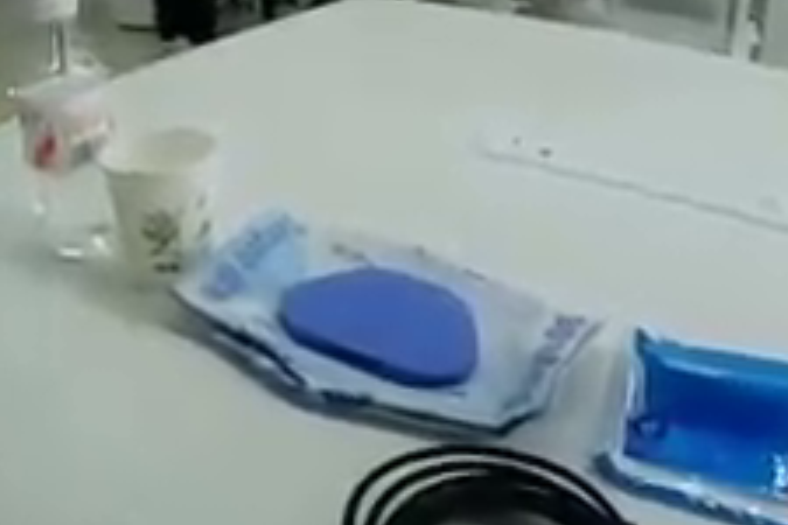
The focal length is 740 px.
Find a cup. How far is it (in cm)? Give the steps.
Pixel: (159, 173)
Opposite edges: (116, 215), (215, 190)
Apparent span = √((215 − 116)² + (215 − 190)²) = 102 px
Physical span ≈ 6.0 cm
Depth = focal length × physical span ÷ apparent span = 740 × 6.0 ÷ 102 = 43.5 cm
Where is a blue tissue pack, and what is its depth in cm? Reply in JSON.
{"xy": [758, 442], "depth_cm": 30.7}
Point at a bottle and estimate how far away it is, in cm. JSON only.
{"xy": [64, 103], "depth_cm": 43.3}
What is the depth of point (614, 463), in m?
0.307
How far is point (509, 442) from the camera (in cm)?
32.9
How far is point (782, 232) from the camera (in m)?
0.519
